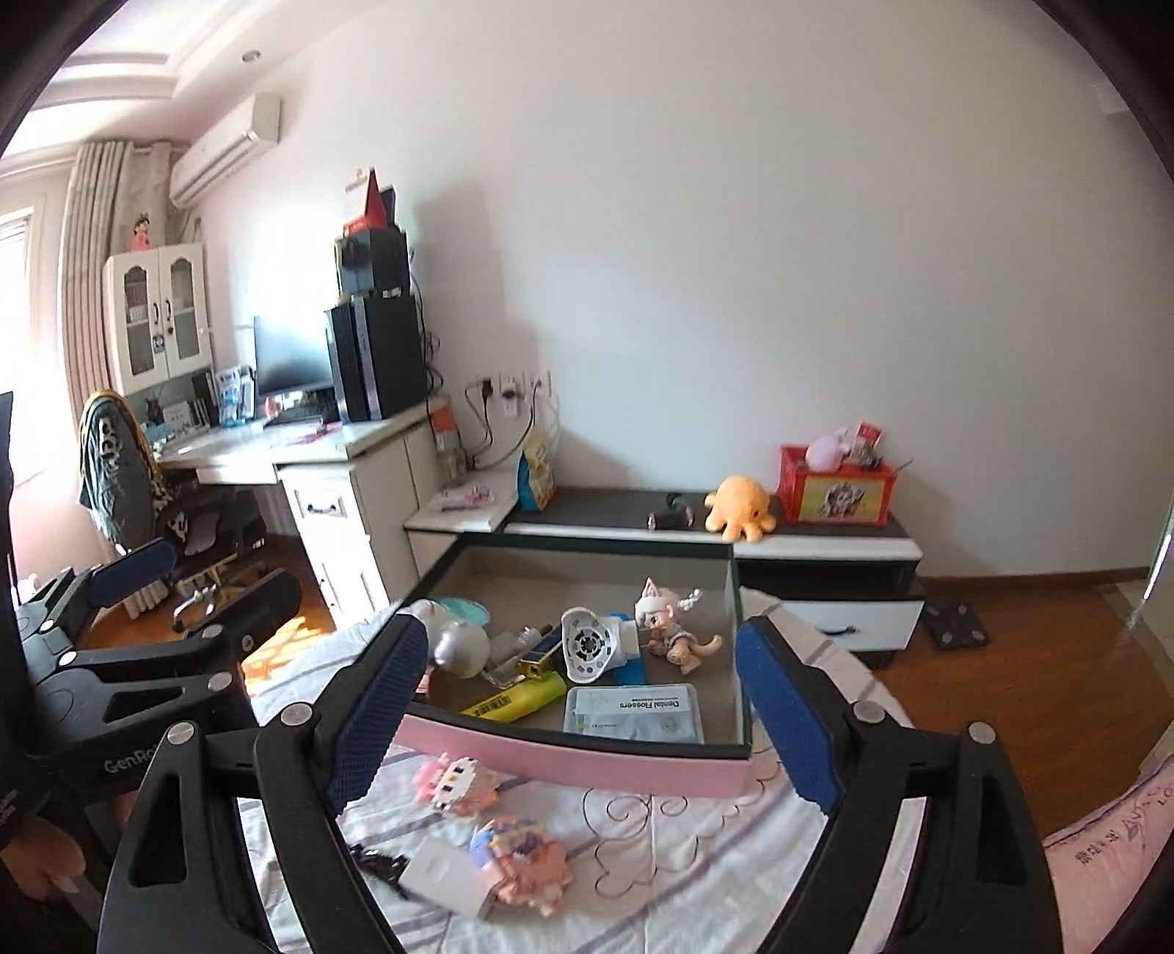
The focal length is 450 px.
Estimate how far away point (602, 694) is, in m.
0.287
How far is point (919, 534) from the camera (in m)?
1.290
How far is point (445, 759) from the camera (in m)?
0.259
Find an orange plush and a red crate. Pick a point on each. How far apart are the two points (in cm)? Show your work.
Orange plush: at (739, 505), depth ≈ 111.2 cm
Red crate: at (853, 494), depth ≈ 110.1 cm
Difference across the image ≈ 35.7 cm
Depth difference = 111.2 − 110.1 = 1.1 cm
Straight-line distance = √(difference across the image² + depth difference²) = √(35.7² + 1.1²) = 35.7 cm
